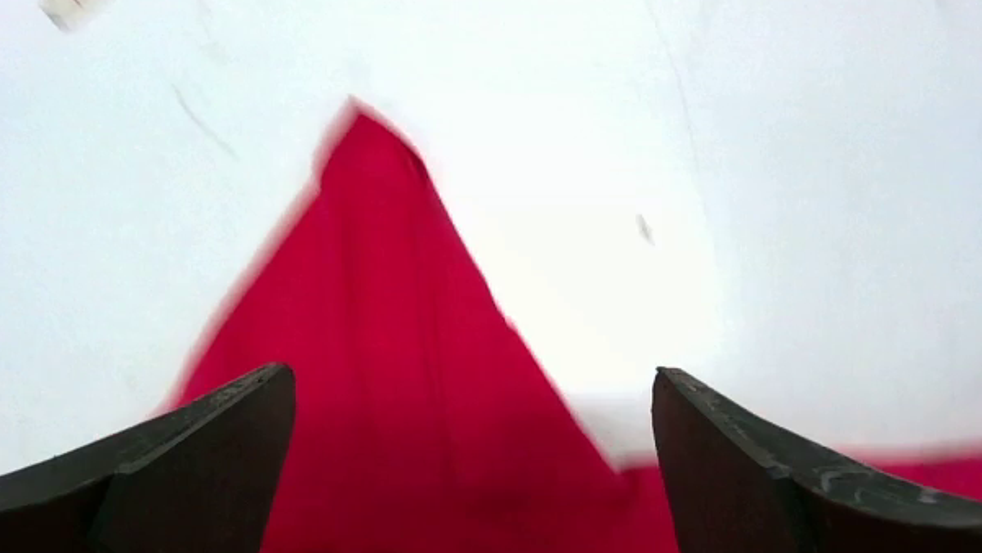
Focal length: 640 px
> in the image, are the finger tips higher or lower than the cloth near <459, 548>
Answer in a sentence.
The finger tips are higher in the image.
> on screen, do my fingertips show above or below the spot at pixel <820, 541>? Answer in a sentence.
The fingertips appear above the spot at pixel <820, 541> in the image.
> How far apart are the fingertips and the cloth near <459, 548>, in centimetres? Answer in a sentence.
From the fingertips, the distance to the cloth near <459, 548> comes to 12.2 cm.
